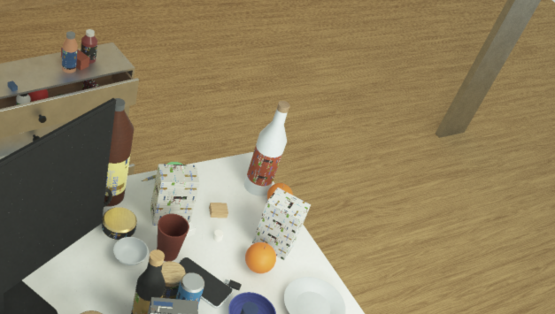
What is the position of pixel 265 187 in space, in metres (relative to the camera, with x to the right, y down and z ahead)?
(-0.032, 0.084, 1.873)

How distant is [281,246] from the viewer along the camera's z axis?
1712mm

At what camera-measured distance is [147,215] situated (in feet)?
5.68

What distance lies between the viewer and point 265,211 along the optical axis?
5.483 ft

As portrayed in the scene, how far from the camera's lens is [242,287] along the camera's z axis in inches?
64.55

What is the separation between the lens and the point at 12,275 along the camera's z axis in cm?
134.1

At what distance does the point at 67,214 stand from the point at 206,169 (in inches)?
22.85

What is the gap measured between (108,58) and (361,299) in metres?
1.44

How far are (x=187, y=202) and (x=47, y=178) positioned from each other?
18.76 inches

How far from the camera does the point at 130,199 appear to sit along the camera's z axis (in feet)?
5.76

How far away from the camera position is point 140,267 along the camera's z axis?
5.264ft

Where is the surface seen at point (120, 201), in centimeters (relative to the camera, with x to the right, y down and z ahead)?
(-40.9, 11.6, 173.7)

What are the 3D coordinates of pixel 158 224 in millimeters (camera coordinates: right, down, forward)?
(-281, 160, 1582)

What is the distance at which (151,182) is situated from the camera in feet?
5.98

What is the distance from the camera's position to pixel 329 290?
5.532ft
